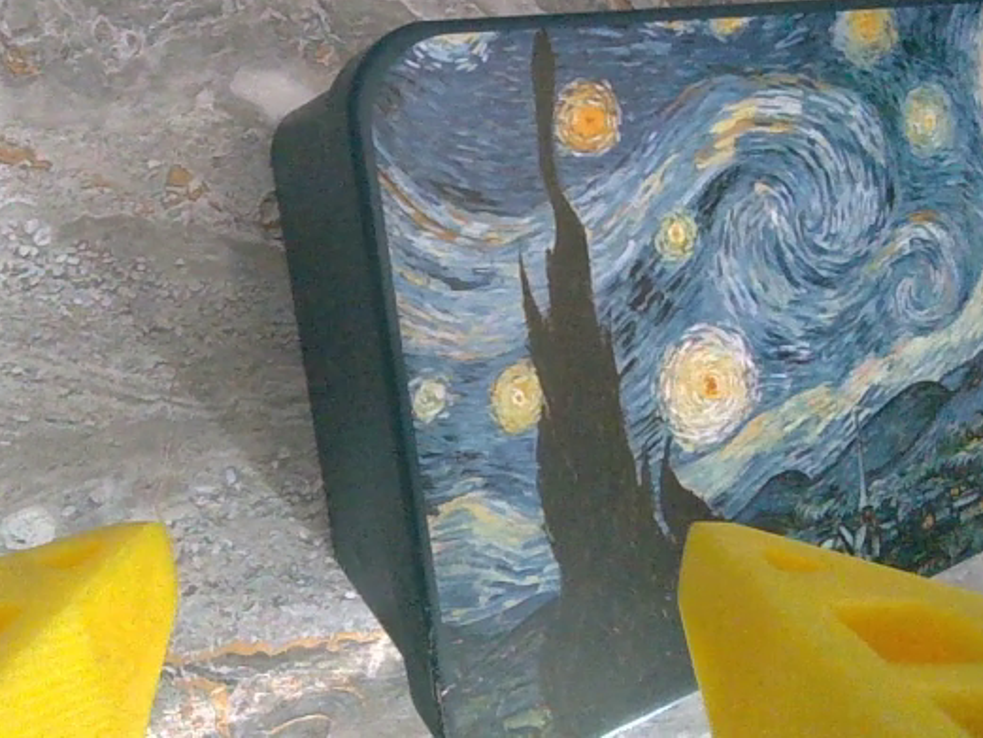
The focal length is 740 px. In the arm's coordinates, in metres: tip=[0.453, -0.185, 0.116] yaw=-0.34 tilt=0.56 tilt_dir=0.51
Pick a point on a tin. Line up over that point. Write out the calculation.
Tin: pixel (653, 361)
Going straight down, the gripper lands at: (278, 414)
Offset right in the picture ≈ 0.052 m
Offset up in the picture ≈ 0.020 m
Picture right, in the arm's axes = (cos(yaw), sin(yaw)) = (cos(-0.34), sin(-0.34)) = (0.943, -0.333)
Picture up, in the arm's axes = (-sin(yaw), cos(yaw)) = (0.333, 0.943)
Move = offset right × picture right + offset up × picture up = 0.052 × (0.943, -0.333) + 0.020 × (0.333, 0.943) = (0.056, 0.002) m
New position = tip + move = (0.453, -0.185) + (0.056, 0.002) = (0.509, -0.183) m
Length of the move = √(0.056² + 0.002²) = 0.056 m
Lined up before moving (within 0.02 m)? 0.056 ≥ 0.02, so no
